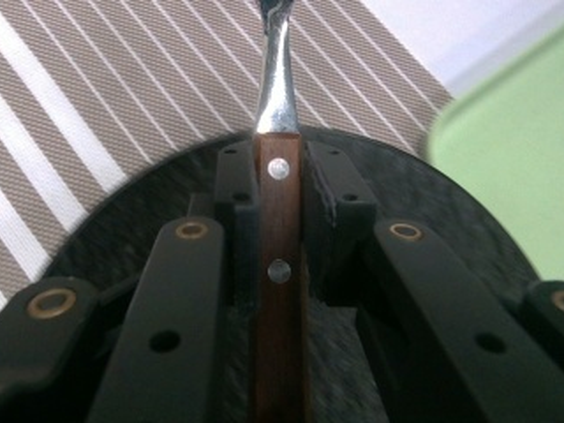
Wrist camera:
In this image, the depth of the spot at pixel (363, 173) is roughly 163 mm.
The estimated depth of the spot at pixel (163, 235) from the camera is 76 mm.
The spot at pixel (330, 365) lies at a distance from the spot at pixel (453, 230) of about 75 mm.
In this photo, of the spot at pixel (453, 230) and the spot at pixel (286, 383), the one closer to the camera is the spot at pixel (286, 383).
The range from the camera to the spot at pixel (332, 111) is 186 mm.
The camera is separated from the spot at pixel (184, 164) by 143 mm.
